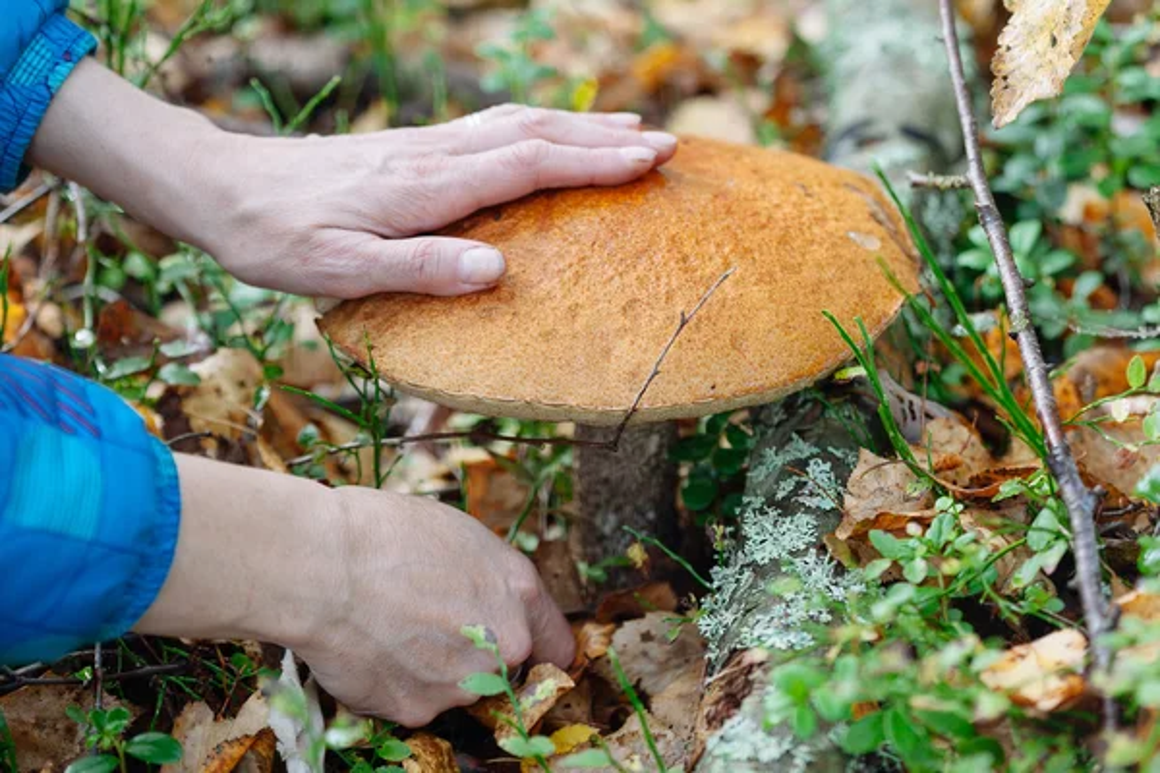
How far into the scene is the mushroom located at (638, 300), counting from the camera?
About 53 cm from the camera.
